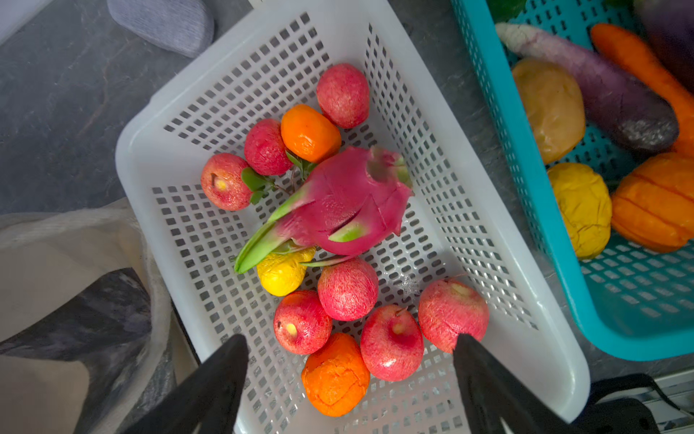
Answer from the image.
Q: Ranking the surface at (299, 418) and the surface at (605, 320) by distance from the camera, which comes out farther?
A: Between the surface at (299, 418) and the surface at (605, 320), the greater distance from the camera belongs to the surface at (299, 418).
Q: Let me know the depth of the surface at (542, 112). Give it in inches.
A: Looking through the camera, the surface at (542, 112) is about 7.9 inches away.
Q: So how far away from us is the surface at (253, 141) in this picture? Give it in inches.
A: In this image, the depth of the surface at (253, 141) is roughly 9.6 inches.
